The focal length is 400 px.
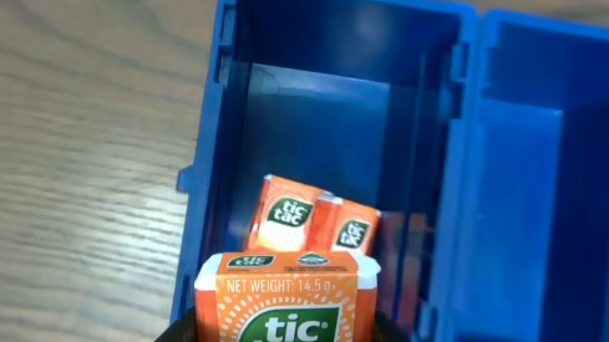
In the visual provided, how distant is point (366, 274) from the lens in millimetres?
72

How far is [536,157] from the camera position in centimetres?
24.0

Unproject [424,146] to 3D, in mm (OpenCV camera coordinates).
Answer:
(50, -10, 174)

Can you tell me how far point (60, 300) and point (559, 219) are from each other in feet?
0.915

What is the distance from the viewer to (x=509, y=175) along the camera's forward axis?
0.238 m

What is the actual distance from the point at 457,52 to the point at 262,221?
0.112m

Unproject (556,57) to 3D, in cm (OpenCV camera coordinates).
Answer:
(10.8, -4.9, 18.2)

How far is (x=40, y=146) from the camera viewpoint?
0.218 metres

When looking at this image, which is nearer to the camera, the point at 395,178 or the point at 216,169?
the point at 216,169

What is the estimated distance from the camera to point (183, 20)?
23.3cm

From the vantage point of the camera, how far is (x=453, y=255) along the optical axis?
14.8 cm

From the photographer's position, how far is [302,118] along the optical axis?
0.755 ft

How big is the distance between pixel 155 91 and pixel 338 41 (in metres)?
0.108

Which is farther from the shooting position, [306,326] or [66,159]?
[66,159]

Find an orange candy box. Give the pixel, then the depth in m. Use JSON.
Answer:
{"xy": [287, 336], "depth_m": 0.072}

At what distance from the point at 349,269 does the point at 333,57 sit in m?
0.155

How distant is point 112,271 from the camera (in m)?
0.215

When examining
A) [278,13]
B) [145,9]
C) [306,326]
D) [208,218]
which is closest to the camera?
[306,326]
